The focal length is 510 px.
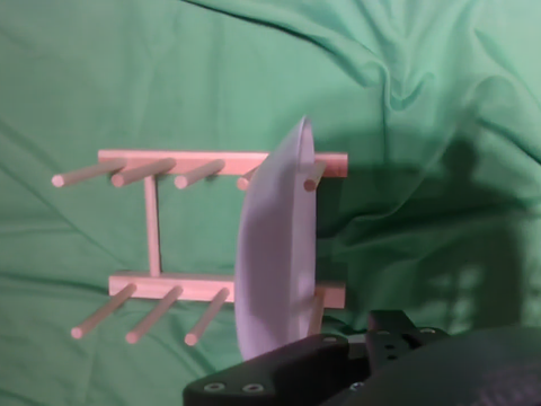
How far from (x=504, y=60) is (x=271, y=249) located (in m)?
0.240

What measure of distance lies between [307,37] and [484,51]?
0.446 ft

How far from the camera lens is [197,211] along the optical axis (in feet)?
1.491

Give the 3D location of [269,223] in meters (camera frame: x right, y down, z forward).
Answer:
(0.000, 0.012, 0.290)

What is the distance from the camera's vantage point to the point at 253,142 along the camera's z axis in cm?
43.2

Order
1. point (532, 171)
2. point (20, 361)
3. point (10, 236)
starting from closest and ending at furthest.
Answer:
point (532, 171) < point (10, 236) < point (20, 361)

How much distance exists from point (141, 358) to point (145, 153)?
0.198 m

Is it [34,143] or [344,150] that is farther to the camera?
[34,143]

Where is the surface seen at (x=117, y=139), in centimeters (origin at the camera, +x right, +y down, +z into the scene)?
(-13.2, -5.5, 45.2)

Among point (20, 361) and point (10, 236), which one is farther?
point (20, 361)

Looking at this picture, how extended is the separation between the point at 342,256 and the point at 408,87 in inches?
5.94

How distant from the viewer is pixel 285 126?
0.423m

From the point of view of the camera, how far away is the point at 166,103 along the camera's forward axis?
17.25 inches

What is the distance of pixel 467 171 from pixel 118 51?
0.304m

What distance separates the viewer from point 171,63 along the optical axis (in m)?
0.430

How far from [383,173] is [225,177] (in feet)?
0.443

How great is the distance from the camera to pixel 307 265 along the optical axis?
43.4 centimetres

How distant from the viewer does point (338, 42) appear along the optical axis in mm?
397

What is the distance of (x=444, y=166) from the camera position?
1.328 feet

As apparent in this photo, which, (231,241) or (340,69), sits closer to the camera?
(340,69)

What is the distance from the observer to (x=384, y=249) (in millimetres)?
429

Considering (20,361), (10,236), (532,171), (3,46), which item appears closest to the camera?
(532,171)

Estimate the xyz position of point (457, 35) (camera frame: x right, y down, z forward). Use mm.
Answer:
(142, -127, 381)
